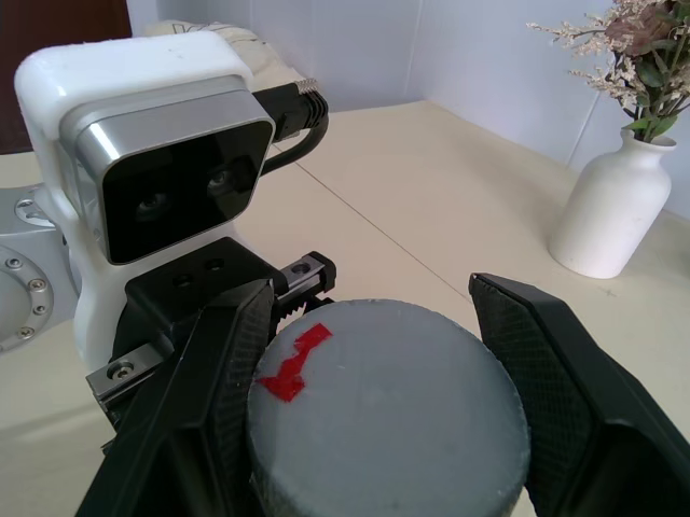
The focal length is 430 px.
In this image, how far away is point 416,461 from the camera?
65mm

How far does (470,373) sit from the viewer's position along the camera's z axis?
77mm

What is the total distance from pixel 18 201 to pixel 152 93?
4.37 inches

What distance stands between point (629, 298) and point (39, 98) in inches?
19.43

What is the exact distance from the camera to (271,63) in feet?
3.60

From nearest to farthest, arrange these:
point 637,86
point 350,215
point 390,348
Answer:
point 390,348 → point 637,86 → point 350,215

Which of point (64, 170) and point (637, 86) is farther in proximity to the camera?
point (637, 86)

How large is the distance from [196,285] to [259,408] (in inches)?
2.41

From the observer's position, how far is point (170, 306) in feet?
0.39

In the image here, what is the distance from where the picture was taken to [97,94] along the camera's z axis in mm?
84

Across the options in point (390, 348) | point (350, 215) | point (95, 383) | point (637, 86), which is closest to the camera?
point (390, 348)

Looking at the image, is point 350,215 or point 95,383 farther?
point 350,215

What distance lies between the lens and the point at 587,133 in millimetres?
673

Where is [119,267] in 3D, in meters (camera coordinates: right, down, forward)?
(-0.062, 0.005, 0.121)

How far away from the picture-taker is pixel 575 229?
447 millimetres

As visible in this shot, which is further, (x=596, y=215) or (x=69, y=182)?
(x=596, y=215)

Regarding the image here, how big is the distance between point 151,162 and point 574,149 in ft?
2.50

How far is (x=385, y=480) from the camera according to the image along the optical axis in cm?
6.3

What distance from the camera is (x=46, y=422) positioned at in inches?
10.08

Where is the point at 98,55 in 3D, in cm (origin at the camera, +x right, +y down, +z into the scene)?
(-4.8, -4.0, 8.7)

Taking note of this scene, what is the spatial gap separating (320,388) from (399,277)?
0.34 meters

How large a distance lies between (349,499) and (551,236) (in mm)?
489

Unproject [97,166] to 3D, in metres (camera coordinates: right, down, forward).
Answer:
(-0.046, -0.016, 0.082)
